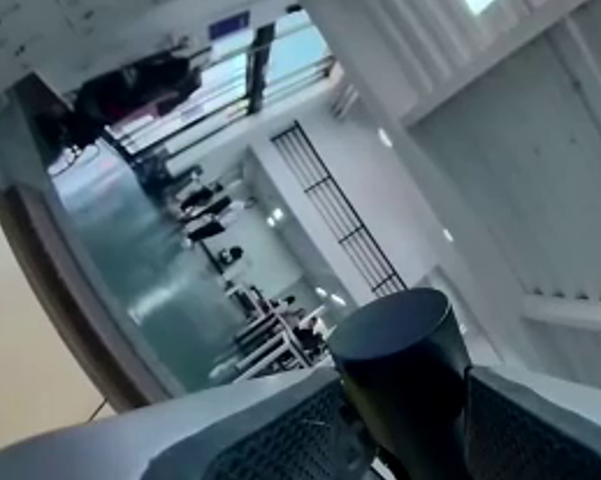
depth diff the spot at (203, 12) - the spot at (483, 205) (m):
0.37
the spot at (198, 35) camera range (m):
3.16
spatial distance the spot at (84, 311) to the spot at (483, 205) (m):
2.83
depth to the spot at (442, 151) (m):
2.56
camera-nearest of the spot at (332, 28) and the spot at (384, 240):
spot at (332, 28)
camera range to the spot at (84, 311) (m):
2.02
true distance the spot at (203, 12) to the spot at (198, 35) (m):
0.32
